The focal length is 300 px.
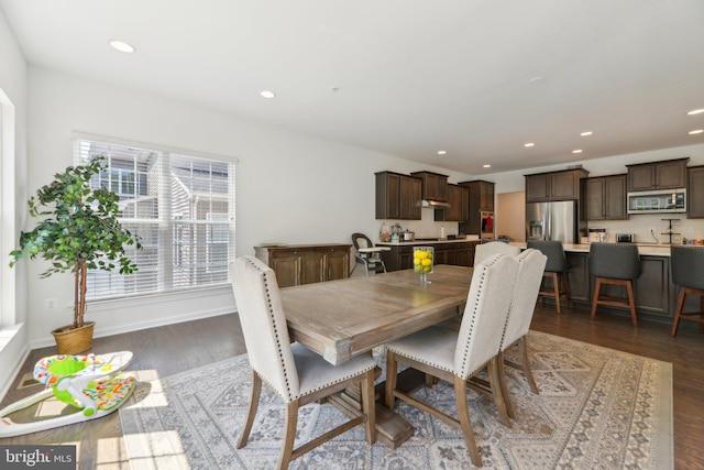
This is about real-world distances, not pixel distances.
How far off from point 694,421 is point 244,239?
4324mm

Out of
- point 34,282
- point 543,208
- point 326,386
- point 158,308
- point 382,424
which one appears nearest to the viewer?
point 326,386

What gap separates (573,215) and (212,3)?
6.73 meters

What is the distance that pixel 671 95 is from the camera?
3188 mm

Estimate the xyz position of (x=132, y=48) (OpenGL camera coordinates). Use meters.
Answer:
(-1.81, 1.53, -2.46)

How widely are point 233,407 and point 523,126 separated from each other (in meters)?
4.72

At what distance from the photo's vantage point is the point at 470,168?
23.8 ft

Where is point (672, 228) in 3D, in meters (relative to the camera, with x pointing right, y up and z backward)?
(5.81, 0.12, -5.41)

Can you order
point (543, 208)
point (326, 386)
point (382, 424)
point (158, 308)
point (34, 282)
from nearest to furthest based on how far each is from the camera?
1. point (326, 386)
2. point (382, 424)
3. point (34, 282)
4. point (158, 308)
5. point (543, 208)

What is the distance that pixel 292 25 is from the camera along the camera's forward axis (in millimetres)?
2168

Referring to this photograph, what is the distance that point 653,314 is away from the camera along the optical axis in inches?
142

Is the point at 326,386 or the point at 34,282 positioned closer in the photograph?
the point at 326,386

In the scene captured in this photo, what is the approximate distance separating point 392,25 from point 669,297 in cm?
429

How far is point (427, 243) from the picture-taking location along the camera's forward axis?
20.5 feet

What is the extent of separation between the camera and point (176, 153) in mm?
3543

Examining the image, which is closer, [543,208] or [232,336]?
[232,336]

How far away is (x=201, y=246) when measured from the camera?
3779 mm

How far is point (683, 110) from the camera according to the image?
359 centimetres

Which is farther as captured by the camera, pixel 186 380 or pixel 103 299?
pixel 103 299

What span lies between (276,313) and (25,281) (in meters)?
3.02

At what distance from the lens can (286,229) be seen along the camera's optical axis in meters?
4.49

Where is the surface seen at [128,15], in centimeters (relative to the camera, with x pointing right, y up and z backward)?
(-157, 153, -209)

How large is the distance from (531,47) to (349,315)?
2.53m
